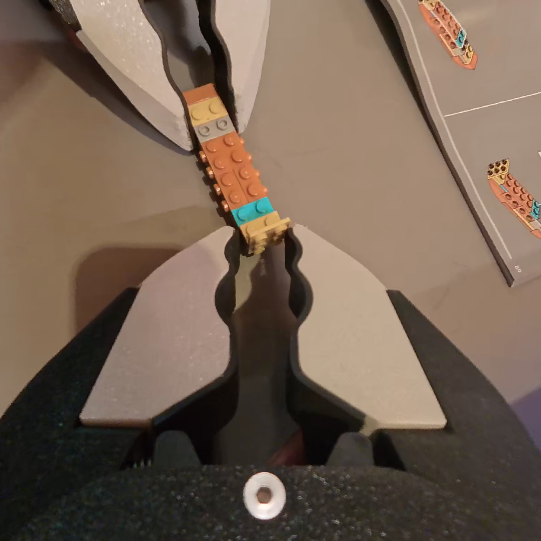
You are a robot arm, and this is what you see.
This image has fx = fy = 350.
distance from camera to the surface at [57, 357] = 7 cm.
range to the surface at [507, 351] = 17 cm.
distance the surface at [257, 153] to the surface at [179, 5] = 9 cm.
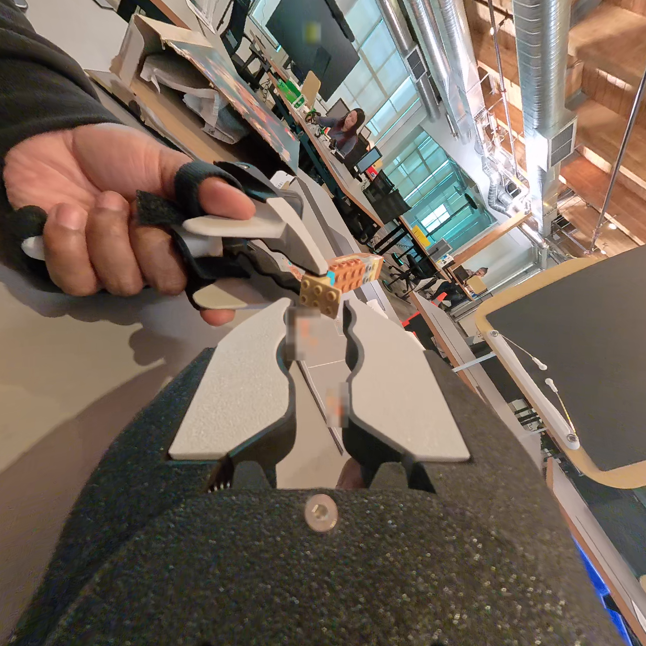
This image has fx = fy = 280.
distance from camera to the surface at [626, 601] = 111 cm.
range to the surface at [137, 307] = 20 cm.
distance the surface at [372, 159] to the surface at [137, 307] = 368 cm.
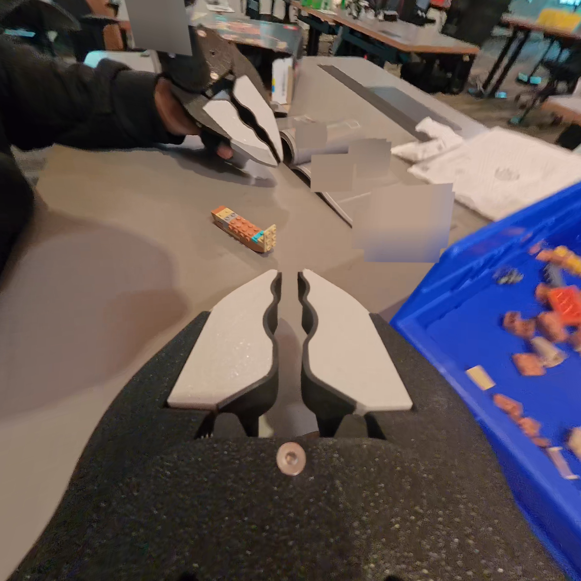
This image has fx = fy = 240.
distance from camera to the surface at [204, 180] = 31 cm.
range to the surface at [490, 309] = 22 cm.
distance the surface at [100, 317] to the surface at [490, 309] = 33 cm.
